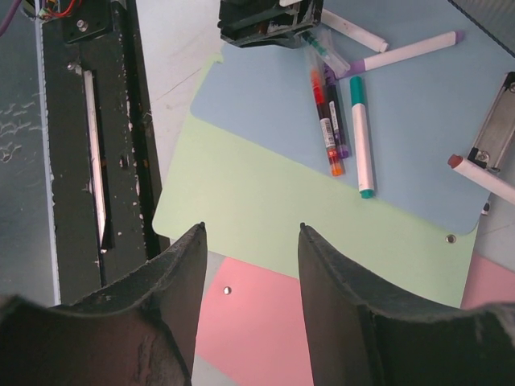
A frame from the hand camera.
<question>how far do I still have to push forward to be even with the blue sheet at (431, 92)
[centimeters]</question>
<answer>20.2</answer>
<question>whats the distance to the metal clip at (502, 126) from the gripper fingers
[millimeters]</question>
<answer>280</answer>
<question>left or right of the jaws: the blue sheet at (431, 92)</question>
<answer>right</answer>
